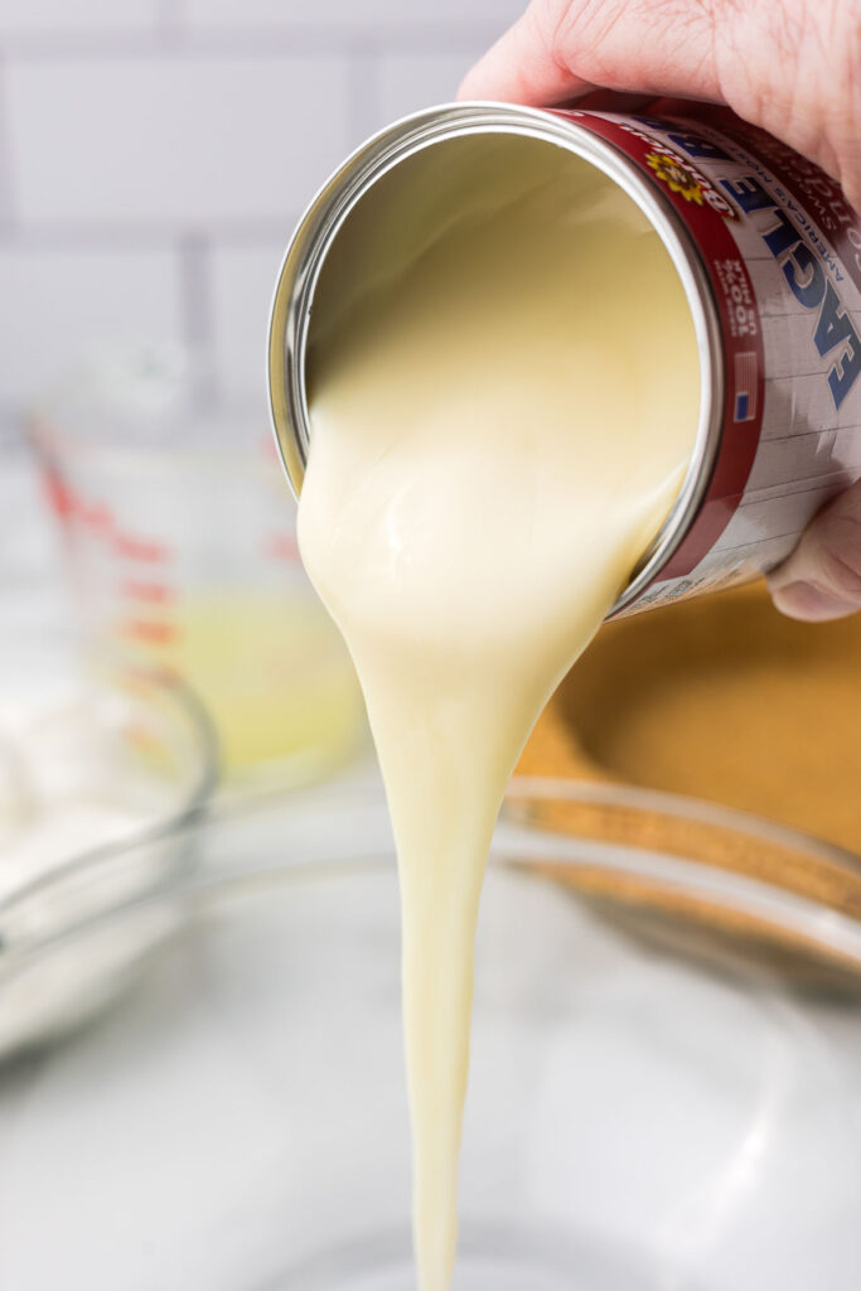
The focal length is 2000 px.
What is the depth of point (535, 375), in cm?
34.0
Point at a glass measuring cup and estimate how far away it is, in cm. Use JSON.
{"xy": [196, 560], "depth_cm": 46.5}
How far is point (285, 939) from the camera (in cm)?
43.7
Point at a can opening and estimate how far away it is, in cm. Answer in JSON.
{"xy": [478, 191], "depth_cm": 33.9}
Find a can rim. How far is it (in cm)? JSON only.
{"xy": [430, 136], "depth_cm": 32.0}
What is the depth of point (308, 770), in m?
0.473
